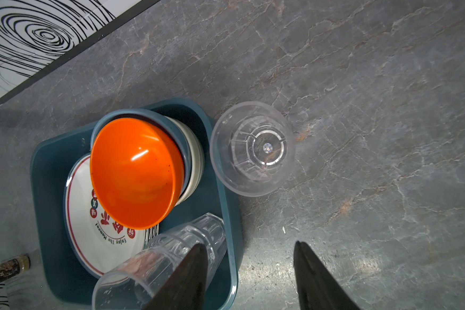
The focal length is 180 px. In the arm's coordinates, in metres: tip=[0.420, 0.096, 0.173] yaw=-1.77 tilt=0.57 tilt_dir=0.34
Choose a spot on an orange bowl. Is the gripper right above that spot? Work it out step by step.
Orange bowl: at (137, 165)
Going straight down, the gripper lands at: (283, 189)
Error right in the image ≈ -0.165 m
Error up in the image ≈ 0.035 m
Image right, in the arm's axes = (cos(yaw), sin(yaw)) = (cos(-1.77), sin(-1.77)) = (-0.198, -0.980)
Image up, in the arm's axes = (-sin(yaw), cos(yaw)) = (0.980, -0.198)
Move = error right * image right + error up * image up = -0.165 * (-0.198, -0.980) + 0.035 * (0.980, -0.198) = (0.067, 0.155) m
Target = tip + move = (0.420, 0.096) + (0.067, 0.155) = (0.487, 0.251) m
Length of the move = sqrt(0.067^2 + 0.155^2) = 0.169 m
Lined up (within 0.02 m)? 0.169 >= 0.02, so no
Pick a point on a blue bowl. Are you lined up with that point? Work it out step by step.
Blue bowl: at (142, 114)
Going straight down, the gripper lands at: (283, 189)
Error right in the image ≈ -0.131 m
Error up in the image ≈ 0.087 m
Image right, in the arm's axes = (cos(yaw), sin(yaw)) = (cos(-1.77), sin(-1.77)) = (-0.198, -0.980)
Image up, in the arm's axes = (-sin(yaw), cos(yaw)) = (0.980, -0.198)
Move = error right * image right + error up * image up = -0.131 * (-0.198, -0.980) + 0.087 * (0.980, -0.198) = (0.111, 0.111) m
Target = tip + move = (0.420, 0.096) + (0.111, 0.111) = (0.531, 0.207) m
Length of the move = sqrt(0.111^2 + 0.111^2) = 0.157 m
Lined up (within 0.02 m)? 0.157 >= 0.02, so no
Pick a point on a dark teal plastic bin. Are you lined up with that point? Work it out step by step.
Dark teal plastic bin: at (57, 153)
Going straight down, the gripper lands at: (283, 189)
Error right in the image ≈ -0.377 m
Error up in the image ≈ 0.050 m
Image right, in the arm's axes = (cos(yaw), sin(yaw)) = (cos(-1.77), sin(-1.77)) = (-0.198, -0.980)
Image up, in the arm's axes = (-sin(yaw), cos(yaw)) = (0.980, -0.198)
Move = error right * image right + error up * image up = -0.377 * (-0.198, -0.980) + 0.050 * (0.980, -0.198) = (0.124, 0.360) m
Target = tip + move = (0.420, 0.096) + (0.124, 0.360) = (0.544, 0.456) m
Length of the move = sqrt(0.124^2 + 0.360^2) = 0.381 m
Lined up (within 0.02 m)? 0.381 >= 0.02, so no
